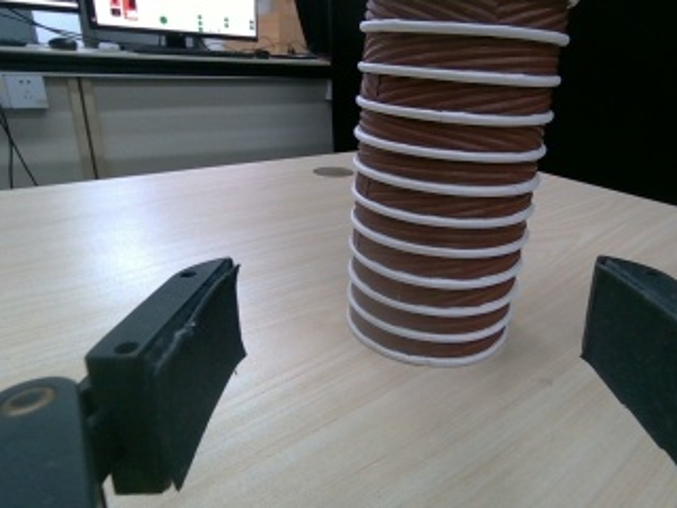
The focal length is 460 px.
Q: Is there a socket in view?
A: yes
